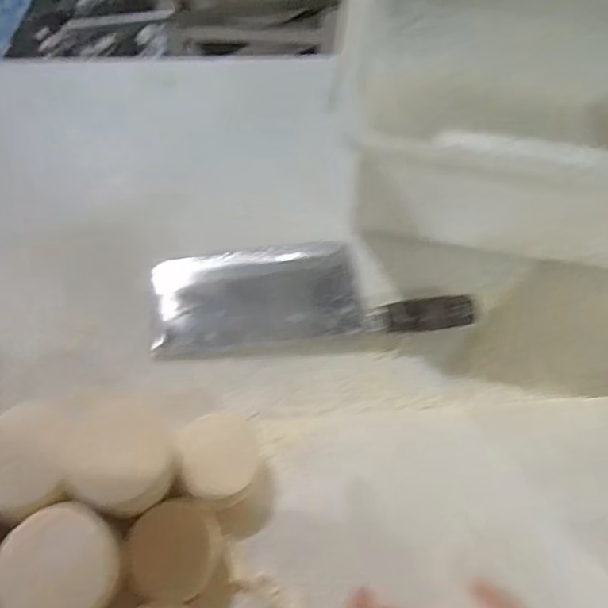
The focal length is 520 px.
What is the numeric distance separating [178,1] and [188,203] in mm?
854

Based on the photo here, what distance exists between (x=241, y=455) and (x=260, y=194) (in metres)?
0.330

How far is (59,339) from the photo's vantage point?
46.4 centimetres

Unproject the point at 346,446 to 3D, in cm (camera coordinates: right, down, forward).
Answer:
(3.7, 12.3, 44.7)

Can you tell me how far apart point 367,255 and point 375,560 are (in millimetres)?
284

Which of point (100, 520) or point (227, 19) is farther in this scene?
point (227, 19)

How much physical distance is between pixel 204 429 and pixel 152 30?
1.574 m

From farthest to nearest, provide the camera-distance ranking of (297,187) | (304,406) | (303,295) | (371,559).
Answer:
1. (297,187)
2. (303,295)
3. (304,406)
4. (371,559)

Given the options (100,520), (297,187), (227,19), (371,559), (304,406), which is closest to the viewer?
(100,520)

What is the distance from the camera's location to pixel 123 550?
361 mm

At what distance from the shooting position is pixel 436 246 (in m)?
0.563

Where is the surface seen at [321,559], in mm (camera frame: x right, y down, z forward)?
(13, 199, 405)

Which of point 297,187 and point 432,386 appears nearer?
point 432,386

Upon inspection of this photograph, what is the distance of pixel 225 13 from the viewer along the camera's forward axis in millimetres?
1226

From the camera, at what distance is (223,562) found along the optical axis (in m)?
0.381

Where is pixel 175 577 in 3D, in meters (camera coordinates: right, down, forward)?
(-0.091, 0.192, 0.365)

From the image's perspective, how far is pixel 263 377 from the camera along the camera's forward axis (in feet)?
1.552

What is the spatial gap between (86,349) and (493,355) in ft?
1.230

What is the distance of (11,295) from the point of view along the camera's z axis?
18.20 inches

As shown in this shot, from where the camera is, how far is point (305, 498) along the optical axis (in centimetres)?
42.3

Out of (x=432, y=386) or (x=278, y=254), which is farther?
(x=278, y=254)

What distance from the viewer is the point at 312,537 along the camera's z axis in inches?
16.18

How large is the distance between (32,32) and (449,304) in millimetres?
1657
